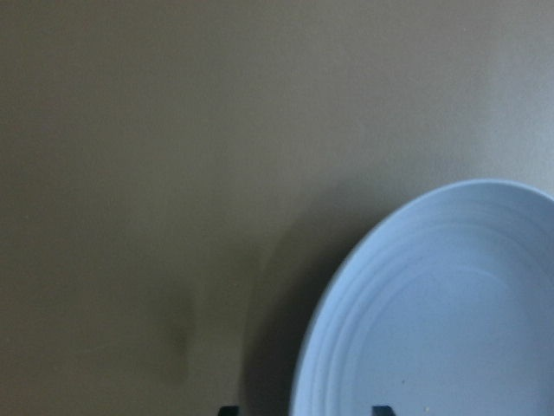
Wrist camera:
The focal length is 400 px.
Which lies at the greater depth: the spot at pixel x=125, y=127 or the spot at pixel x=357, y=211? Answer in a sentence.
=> Depth comparison of the spot at pixel x=125, y=127 and the spot at pixel x=357, y=211: the farther is the spot at pixel x=357, y=211.
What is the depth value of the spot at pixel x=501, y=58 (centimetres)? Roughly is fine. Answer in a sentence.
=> The picture puts the spot at pixel x=501, y=58 at a depth of 27 cm.
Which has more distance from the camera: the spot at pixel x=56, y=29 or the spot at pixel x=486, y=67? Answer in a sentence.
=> Out of the spot at pixel x=486, y=67 and the spot at pixel x=56, y=29, the one further from the camera is the spot at pixel x=486, y=67.
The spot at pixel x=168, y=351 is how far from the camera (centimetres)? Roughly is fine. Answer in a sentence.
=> In this image, the depth of the spot at pixel x=168, y=351 is roughly 19 cm.
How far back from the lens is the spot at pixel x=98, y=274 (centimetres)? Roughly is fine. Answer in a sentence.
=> Judging by eye, the spot at pixel x=98, y=274 is 18 cm from the camera.
